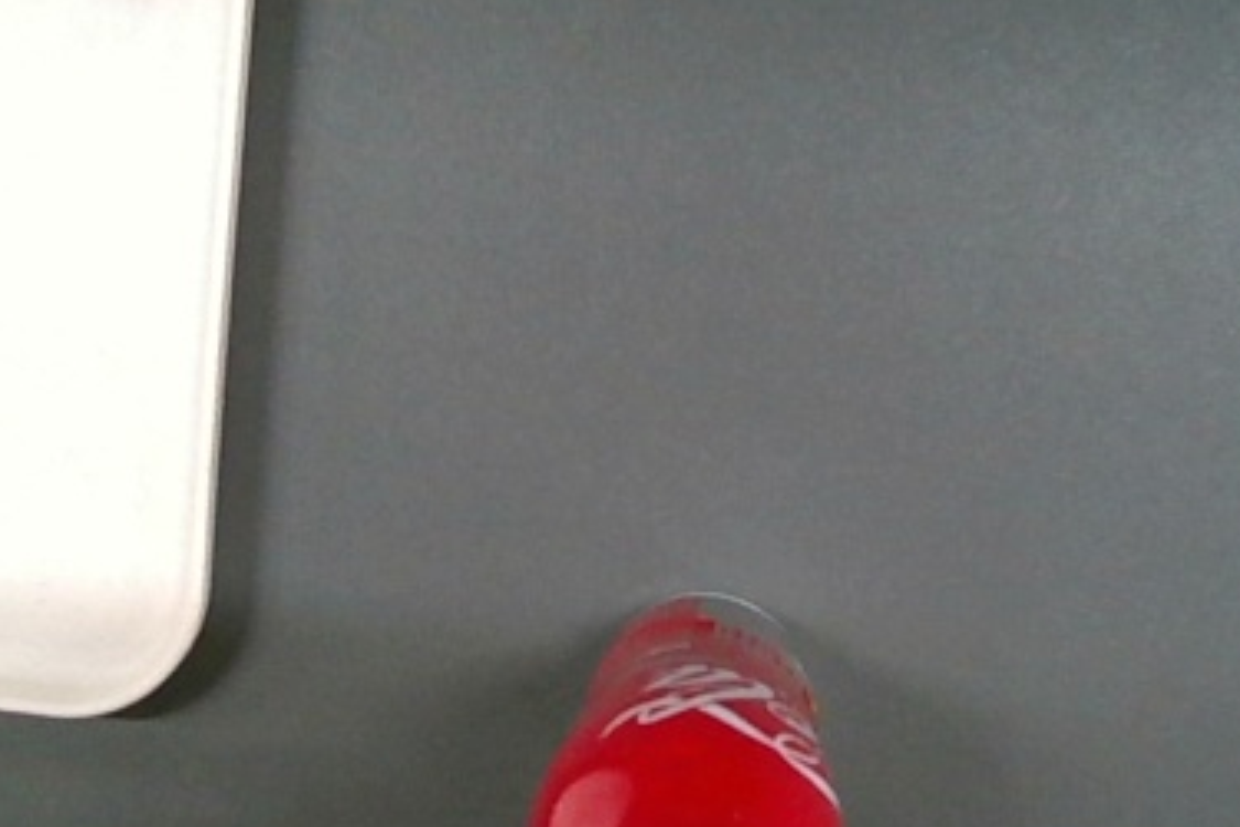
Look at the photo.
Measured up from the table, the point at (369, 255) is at 0 inches.
